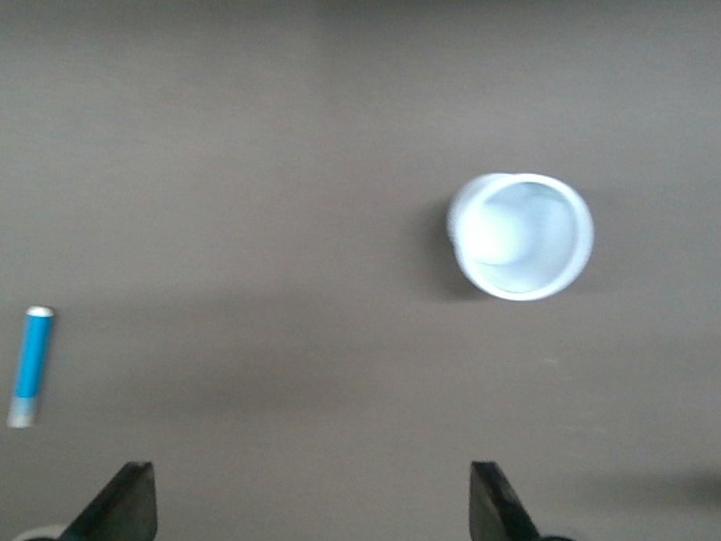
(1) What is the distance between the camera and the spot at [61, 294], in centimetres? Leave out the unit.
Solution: 50.6
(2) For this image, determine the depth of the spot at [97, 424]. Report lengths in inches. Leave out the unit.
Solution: 21.1
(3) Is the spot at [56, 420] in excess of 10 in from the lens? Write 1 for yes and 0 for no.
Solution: 1
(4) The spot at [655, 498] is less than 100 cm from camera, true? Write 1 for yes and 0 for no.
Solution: 1
